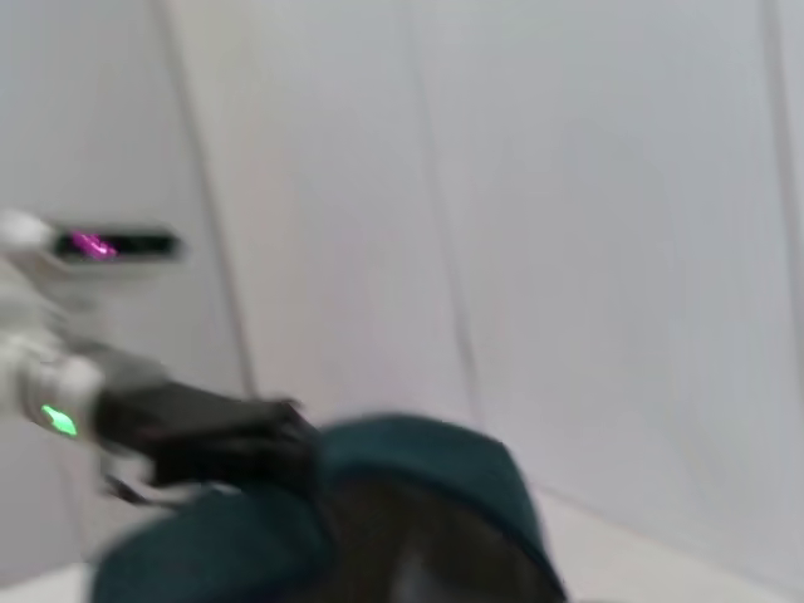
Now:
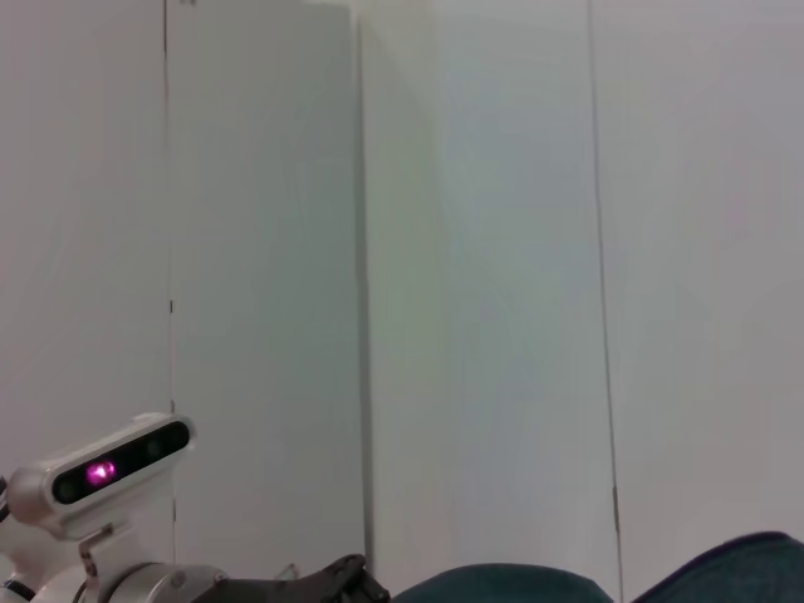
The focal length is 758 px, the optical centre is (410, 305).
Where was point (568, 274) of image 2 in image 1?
[392, 116]
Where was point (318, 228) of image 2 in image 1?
[133, 83]
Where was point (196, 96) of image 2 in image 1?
out of view
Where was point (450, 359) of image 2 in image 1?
[294, 213]
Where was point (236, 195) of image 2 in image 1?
[31, 56]
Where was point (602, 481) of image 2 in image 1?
[446, 314]
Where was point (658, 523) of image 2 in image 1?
[497, 345]
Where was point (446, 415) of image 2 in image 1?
[300, 268]
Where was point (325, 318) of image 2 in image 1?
[161, 181]
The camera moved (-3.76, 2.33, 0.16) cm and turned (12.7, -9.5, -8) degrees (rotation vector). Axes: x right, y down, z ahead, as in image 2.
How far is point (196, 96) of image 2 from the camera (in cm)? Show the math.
Same point in image 1: out of view, so can't triangulate
Depth ≈ 141.6 cm
